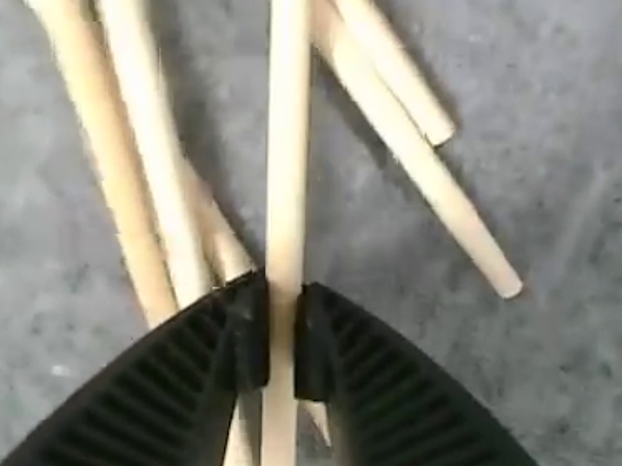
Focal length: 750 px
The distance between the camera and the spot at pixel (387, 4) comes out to one hundred twenty millimetres.
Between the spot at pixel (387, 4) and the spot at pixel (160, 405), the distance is seventy millimetres.
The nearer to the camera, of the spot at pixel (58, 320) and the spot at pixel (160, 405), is the spot at pixel (160, 405).
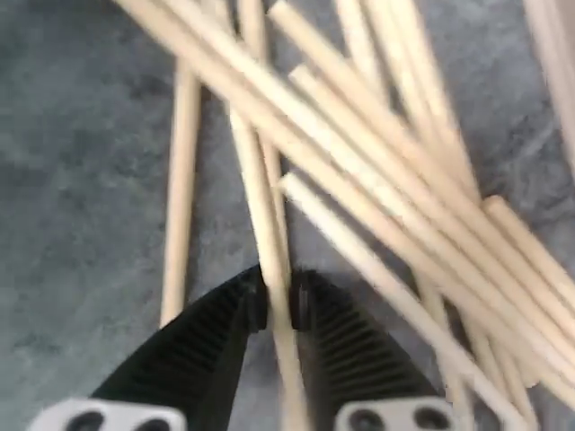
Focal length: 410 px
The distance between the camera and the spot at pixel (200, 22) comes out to one hundred eight millimetres.
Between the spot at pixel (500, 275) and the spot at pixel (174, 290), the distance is one hundred one millimetres.
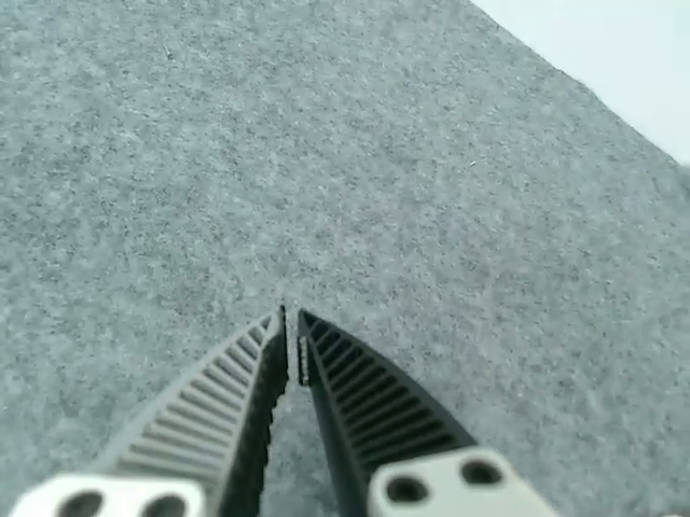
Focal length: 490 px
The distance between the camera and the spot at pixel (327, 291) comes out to two hundred three millimetres.
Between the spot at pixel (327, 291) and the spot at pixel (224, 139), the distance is eighty millimetres.
